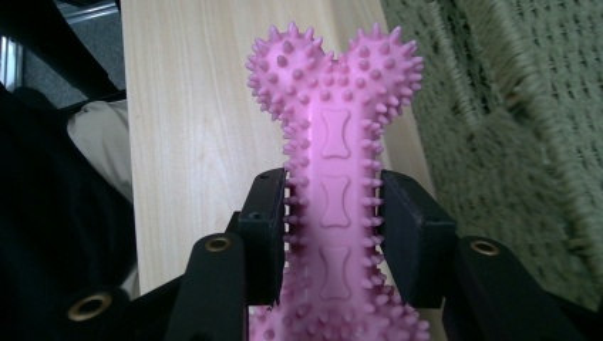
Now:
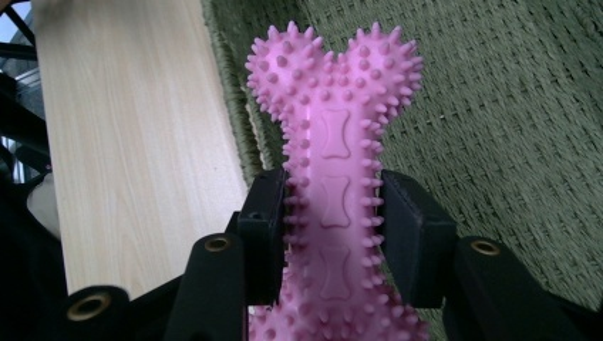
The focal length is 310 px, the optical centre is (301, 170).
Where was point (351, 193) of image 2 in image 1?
moved
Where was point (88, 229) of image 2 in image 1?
[166, 155]
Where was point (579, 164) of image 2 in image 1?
out of view
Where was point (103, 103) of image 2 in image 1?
[194, 20]
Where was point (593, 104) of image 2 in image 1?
out of view
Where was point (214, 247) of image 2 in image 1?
on the gripper
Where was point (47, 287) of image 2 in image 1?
[85, 222]
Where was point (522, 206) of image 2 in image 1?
out of view
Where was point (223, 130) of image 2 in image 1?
hidden
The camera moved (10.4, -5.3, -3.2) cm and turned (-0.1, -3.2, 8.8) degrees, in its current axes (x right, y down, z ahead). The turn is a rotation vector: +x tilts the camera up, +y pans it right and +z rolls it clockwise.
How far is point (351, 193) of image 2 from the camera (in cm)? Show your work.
Match in image 1: it moved, so can't triangulate
Depth by eye ≈ 7.8 cm
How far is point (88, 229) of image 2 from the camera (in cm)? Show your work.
Match in image 1: (166, 155)
Lens distortion: small
Corrected for the turn = (166, 155) rotated by (0.1, 3.2, -8.8) degrees = (185, 174)
Parallax in x = 185 - 88 = 97 px
Pixels from centre = 185 - 301 = -116 px
Depth = (focal length · move right - pixels from centre · move ahead) / parallax = (310 · 10.4 - (-116) · (-3.2)) / 97 = (3224 - 371.2) / 97 = 2852.8 / 97 = 29.4 cm
